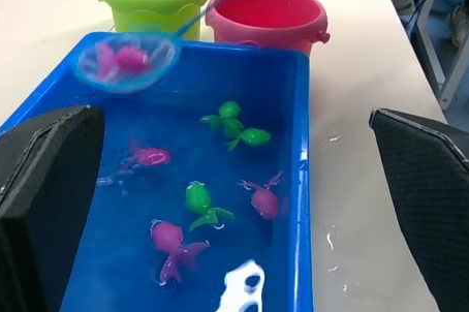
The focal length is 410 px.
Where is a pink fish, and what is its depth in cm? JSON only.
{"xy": [166, 235], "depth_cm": 25.2}
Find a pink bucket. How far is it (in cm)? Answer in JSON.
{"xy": [267, 16], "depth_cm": 36.8}
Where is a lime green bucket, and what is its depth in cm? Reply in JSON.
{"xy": [150, 7], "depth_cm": 35.8}
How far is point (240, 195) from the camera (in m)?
0.289
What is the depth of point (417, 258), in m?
0.081
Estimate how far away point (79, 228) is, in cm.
7.9
